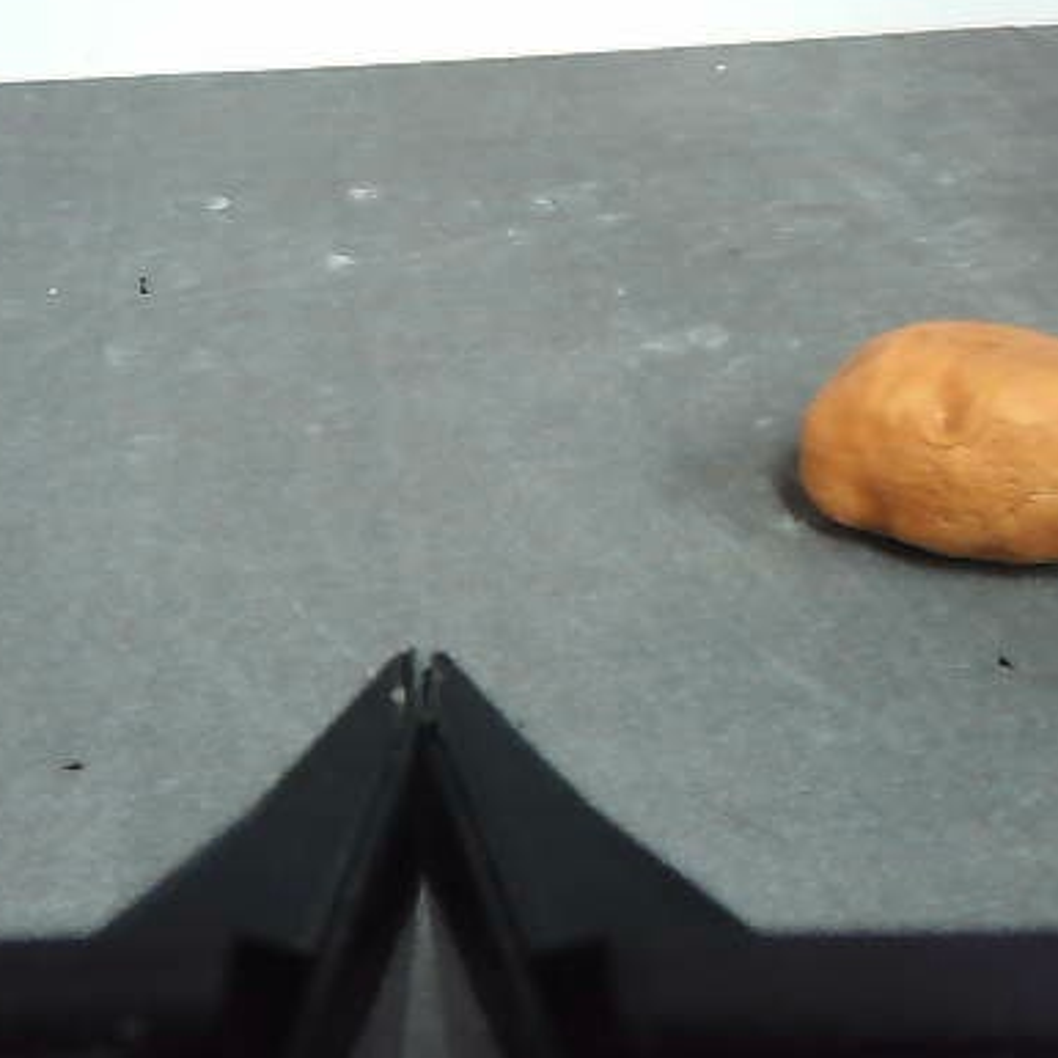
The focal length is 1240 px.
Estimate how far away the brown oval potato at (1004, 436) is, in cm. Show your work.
Physical span ≈ 6.0 cm
Endpoints: (991, 560), (1016, 328)
Apparent span = √((1016 − 991)² + (560 − 328)²) = 233 px
Depth = focal length × physical span ÷ apparent span = 1240 × 6.0 ÷ 233 = 31.9 cm
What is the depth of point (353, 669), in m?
0.30
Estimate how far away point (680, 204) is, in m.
0.54
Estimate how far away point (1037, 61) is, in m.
0.69
